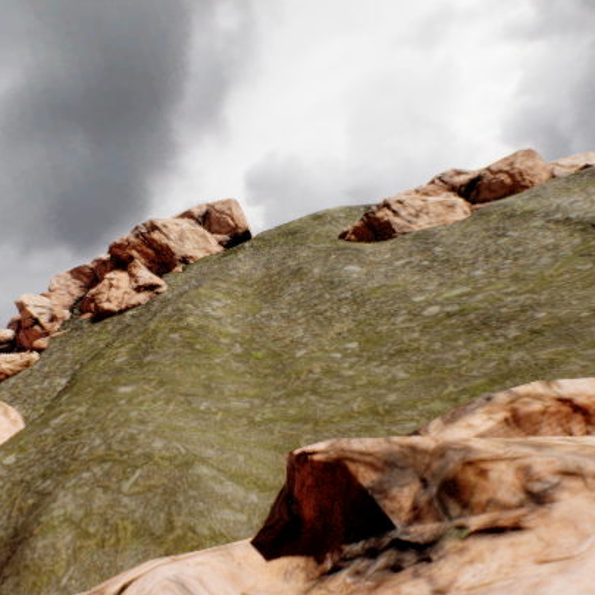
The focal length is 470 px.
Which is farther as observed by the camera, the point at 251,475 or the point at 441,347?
the point at 441,347

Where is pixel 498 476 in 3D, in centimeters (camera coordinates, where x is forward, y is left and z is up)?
(946, -382, -349)

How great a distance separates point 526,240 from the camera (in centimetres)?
3780

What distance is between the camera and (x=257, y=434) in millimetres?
20937

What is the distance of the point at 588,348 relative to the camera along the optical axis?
64.6 ft

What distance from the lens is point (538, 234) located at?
37748mm

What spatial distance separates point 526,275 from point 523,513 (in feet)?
82.5

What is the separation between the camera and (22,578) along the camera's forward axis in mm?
13007

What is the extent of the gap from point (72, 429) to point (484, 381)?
1974 cm

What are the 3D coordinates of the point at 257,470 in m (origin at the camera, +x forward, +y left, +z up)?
(17.29, 1.55, -6.52)

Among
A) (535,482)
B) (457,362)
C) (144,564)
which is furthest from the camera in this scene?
(457,362)

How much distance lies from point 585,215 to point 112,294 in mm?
59829

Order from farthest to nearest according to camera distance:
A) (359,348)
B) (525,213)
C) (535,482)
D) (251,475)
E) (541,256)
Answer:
(525,213)
(541,256)
(359,348)
(251,475)
(535,482)

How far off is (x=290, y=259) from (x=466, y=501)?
55751 millimetres

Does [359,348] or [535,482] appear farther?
[359,348]

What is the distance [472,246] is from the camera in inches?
1689

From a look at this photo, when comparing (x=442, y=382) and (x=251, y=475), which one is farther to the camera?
(x=442, y=382)

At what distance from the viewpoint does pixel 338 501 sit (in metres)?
11.7

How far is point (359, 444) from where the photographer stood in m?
12.7

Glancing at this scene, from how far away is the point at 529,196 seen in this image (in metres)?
52.0

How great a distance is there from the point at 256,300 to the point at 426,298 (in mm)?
19292

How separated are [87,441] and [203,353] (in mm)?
13146

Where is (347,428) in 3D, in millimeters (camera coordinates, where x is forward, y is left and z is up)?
(20562, -2063, -5721)
